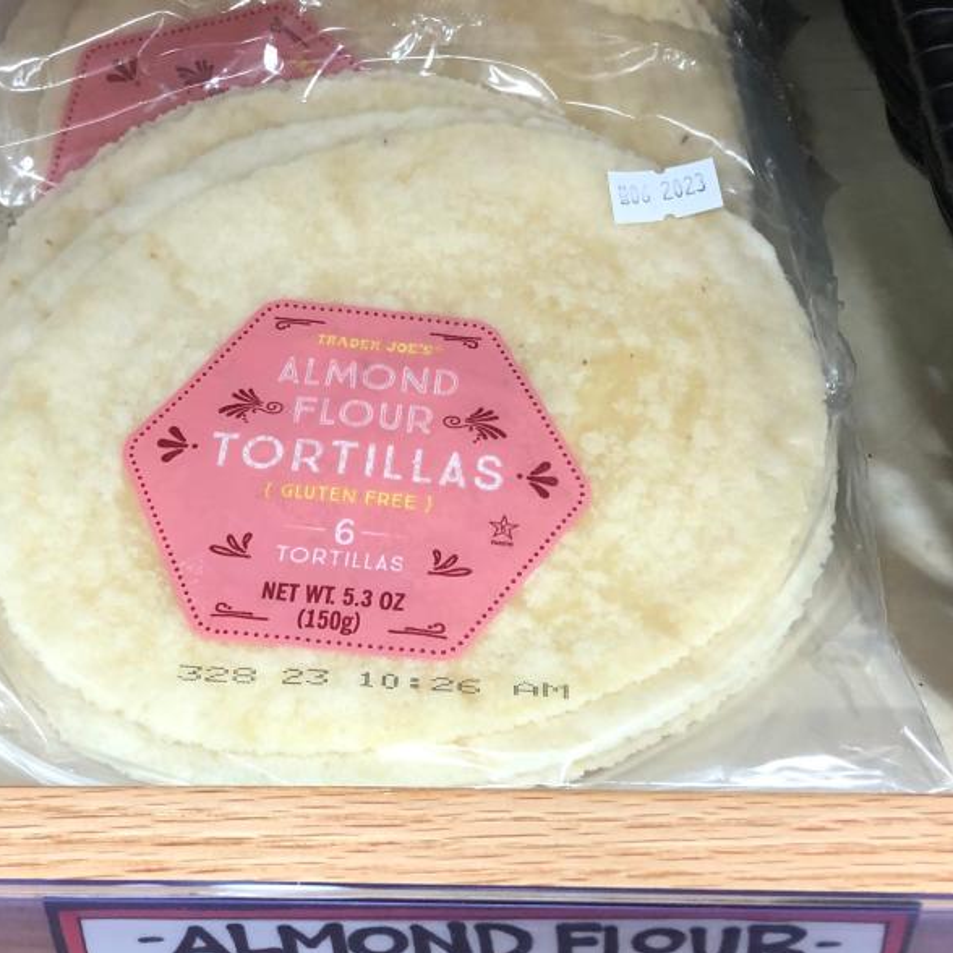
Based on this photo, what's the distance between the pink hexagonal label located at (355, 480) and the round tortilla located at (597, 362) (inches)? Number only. 2.0
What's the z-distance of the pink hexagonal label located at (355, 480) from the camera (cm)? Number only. 35.2
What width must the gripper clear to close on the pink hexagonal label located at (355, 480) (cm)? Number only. 7.3
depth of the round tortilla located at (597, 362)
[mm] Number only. 370
